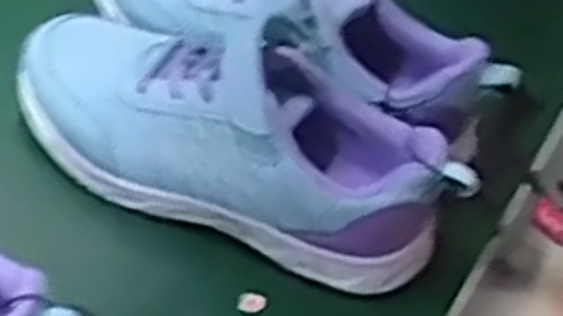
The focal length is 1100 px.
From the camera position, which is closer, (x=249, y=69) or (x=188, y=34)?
(x=249, y=69)

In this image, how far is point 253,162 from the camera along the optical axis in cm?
53.8

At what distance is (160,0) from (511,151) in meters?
0.21

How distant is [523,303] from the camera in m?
0.60

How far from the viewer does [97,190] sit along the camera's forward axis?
0.58 meters

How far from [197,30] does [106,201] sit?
0.355ft

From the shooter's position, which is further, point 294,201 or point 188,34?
point 188,34

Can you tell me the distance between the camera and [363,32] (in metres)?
0.62

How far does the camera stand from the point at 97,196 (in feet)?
1.90

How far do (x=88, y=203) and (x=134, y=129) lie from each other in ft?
0.18

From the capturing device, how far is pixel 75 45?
591mm

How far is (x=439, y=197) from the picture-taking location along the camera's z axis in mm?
538

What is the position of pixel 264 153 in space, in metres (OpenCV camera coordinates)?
(-0.008, -0.002, 0.535)

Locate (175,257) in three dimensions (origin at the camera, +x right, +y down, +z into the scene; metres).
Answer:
(-0.056, 0.052, 0.574)

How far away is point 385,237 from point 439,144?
54 millimetres

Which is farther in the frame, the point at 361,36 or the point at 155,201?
the point at 361,36

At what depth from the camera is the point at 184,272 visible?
57.3 centimetres

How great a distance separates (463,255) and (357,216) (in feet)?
0.23

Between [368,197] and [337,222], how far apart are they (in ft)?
0.07

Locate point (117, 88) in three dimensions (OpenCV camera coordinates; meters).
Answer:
(-0.086, -0.037, 0.570)

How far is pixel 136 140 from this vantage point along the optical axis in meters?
0.56
